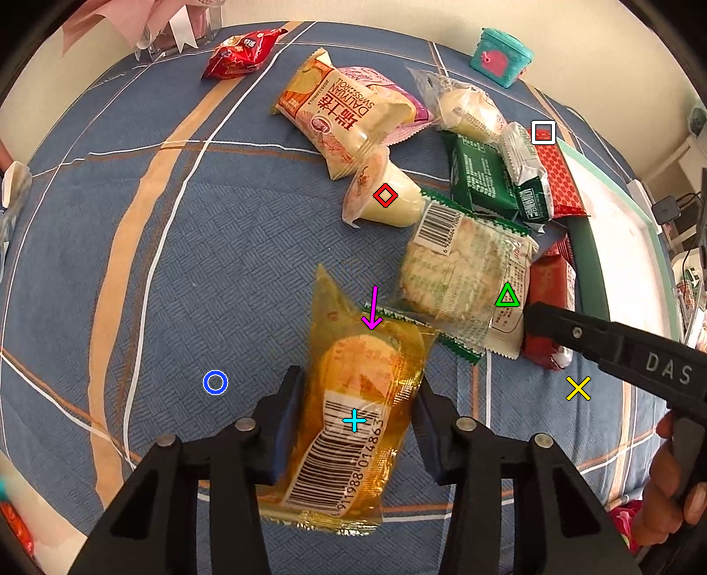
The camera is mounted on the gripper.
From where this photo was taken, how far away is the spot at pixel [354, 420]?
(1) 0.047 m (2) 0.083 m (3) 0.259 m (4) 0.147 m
(2) 0.083 m
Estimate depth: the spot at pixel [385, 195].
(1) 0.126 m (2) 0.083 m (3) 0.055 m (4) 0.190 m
(1) 0.126 m
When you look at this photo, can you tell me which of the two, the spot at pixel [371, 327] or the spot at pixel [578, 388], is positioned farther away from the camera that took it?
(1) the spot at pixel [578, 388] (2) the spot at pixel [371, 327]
(1) the spot at pixel [578, 388]
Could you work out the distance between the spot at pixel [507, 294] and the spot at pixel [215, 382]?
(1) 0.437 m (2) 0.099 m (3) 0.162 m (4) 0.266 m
(3) 0.162 m
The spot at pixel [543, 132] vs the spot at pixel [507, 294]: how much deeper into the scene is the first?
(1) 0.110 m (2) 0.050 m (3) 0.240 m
(2) 0.050 m
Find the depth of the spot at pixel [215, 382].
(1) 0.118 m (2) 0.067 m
(1) 0.118 m
